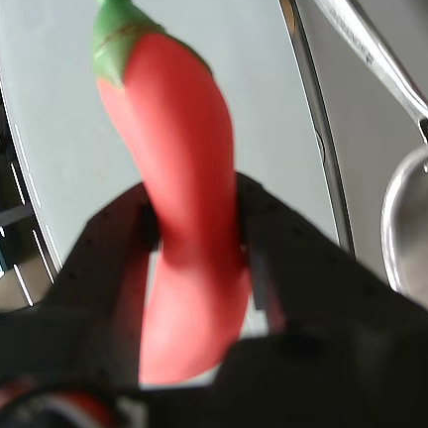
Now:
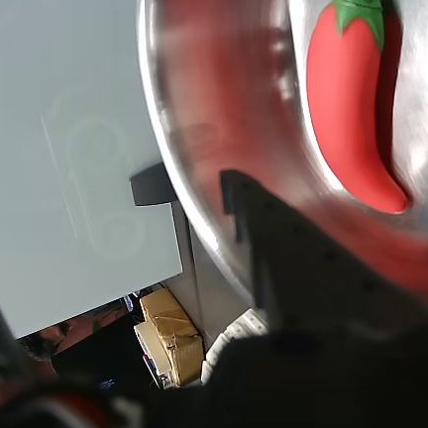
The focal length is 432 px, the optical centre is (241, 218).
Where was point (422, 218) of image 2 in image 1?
out of view
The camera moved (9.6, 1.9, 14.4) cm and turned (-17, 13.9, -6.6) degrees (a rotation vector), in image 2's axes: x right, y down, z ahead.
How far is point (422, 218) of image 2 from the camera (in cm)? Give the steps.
In image 1: out of view, so can't triangulate
Estimated depth ≈ 21.9 cm
